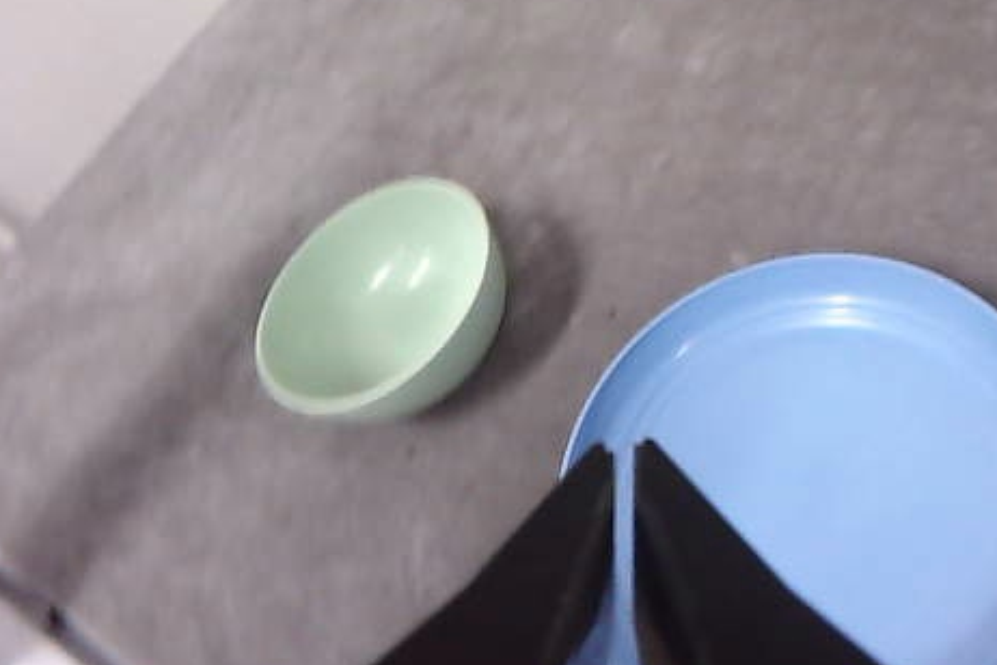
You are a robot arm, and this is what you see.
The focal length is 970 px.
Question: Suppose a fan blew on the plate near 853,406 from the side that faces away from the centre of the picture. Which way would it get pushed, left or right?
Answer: left

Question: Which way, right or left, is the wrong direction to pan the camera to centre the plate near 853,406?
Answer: left

